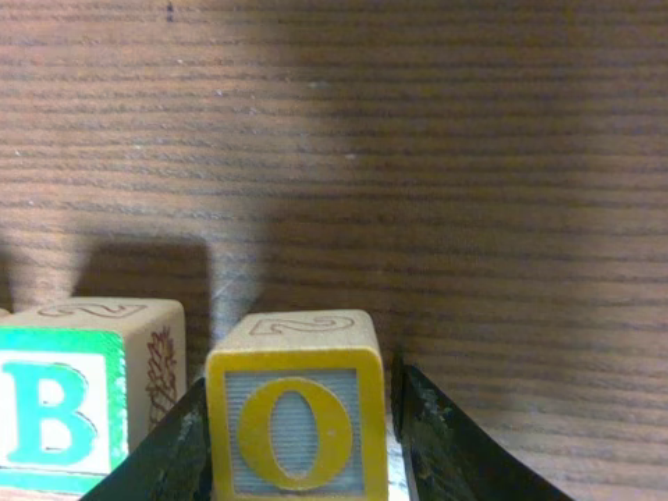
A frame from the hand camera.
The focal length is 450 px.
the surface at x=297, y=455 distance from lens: 3.0 in
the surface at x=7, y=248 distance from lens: 4.2 in
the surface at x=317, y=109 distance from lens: 4.0 in
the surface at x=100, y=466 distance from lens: 3.0 in
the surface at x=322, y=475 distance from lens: 3.0 in
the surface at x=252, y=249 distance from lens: 4.1 in
